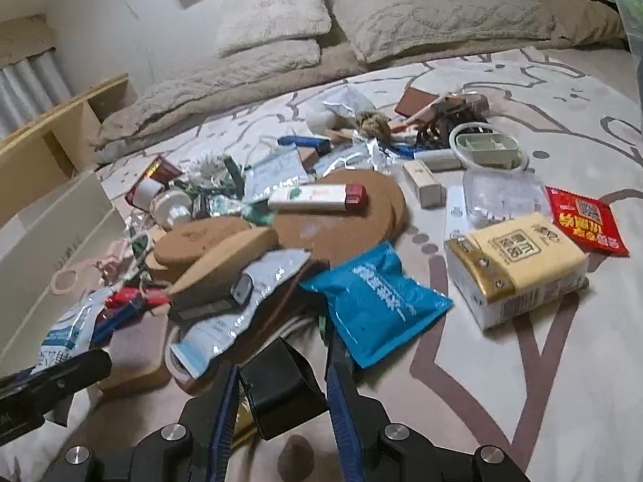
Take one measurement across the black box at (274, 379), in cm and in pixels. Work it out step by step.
Actual size ≈ 3.1 cm
Edge pixels: (261, 351), (297, 426)
Size in pixels = √((297 − 261)² + (426 − 351)²) = 83 px
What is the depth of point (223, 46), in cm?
83.0
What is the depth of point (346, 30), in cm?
76.8
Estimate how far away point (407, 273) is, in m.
0.196
